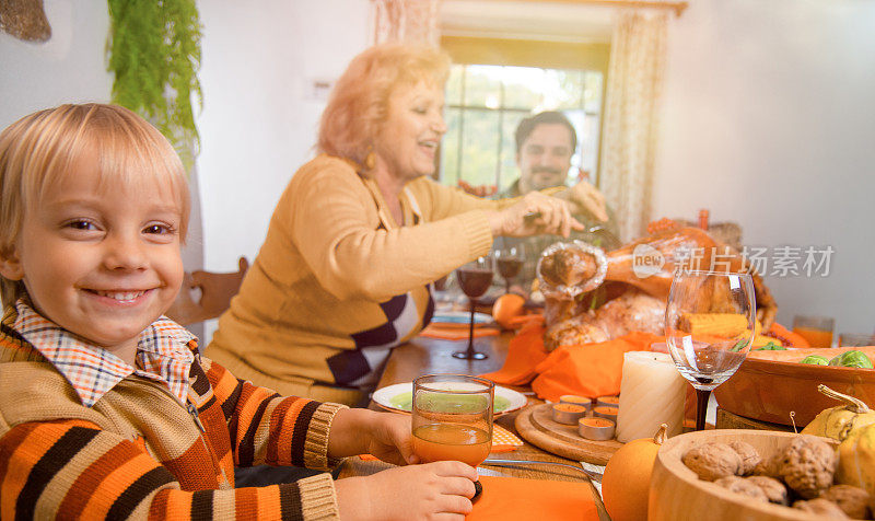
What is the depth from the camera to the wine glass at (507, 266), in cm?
140.5
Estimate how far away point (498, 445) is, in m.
0.656
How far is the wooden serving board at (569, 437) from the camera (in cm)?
64.5
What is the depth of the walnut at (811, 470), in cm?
31.5
